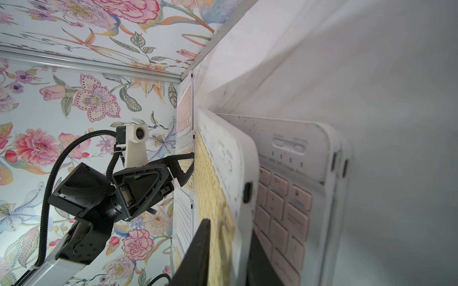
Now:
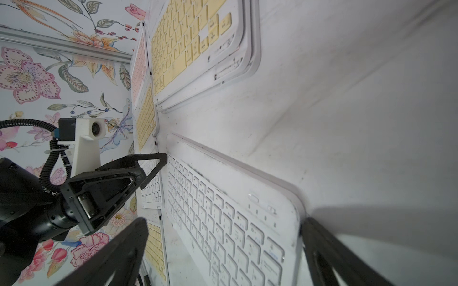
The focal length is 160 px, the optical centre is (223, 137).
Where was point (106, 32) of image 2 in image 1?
[159, 62]
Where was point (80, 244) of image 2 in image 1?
[128, 235]
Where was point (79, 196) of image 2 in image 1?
moved
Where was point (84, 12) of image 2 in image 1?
[141, 52]
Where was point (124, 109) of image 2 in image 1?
[169, 126]
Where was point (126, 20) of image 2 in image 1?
[176, 57]
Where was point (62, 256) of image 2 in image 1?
[116, 242]
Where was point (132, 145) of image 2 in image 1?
hidden
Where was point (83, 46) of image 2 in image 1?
[139, 69]
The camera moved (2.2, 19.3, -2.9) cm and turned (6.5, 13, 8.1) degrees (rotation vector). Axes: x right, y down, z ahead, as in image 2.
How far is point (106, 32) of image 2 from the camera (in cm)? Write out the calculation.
In image 1: (159, 62)
Lens distortion: small, but non-square pixels can throw off triangulation
Depth by eye ≈ 53.9 cm
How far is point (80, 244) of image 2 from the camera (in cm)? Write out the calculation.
In image 1: (128, 235)
Lens distortion: small, but non-square pixels can throw off triangulation
Depth by eye ≈ 60.6 cm
